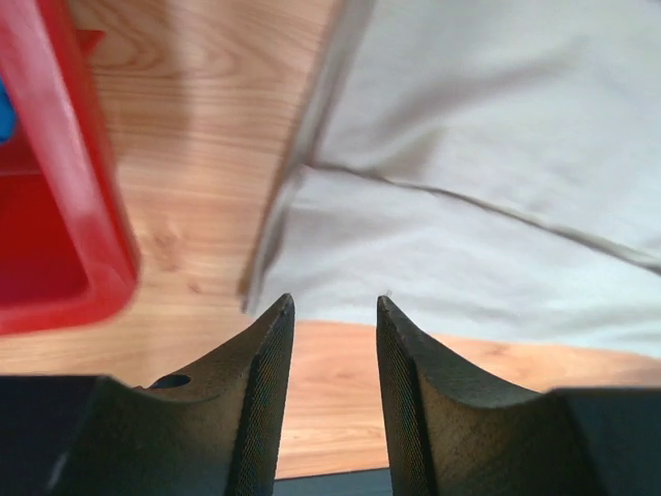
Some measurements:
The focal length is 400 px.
When the spot at pixel x=601, y=72 and the spot at pixel x=9, y=301 are compared by camera distance, the farther is the spot at pixel x=601, y=72.
From the camera, the spot at pixel x=36, y=288 is more distant than the spot at pixel x=440, y=451 by 0.064 meters.
The camera sees the spot at pixel x=159, y=213 at a depth of 0.197 meters.
The z-distance from the camera to the spot at pixel x=89, y=131 is 0.098 meters.
